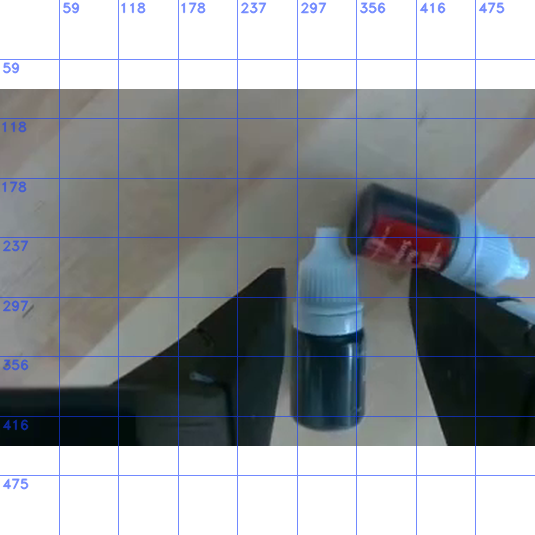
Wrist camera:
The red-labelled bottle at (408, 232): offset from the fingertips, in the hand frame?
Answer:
Right by 0.012 m, then up by 0.014 m, then forward by 0.006 m.
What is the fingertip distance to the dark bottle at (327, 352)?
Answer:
0.015 m.
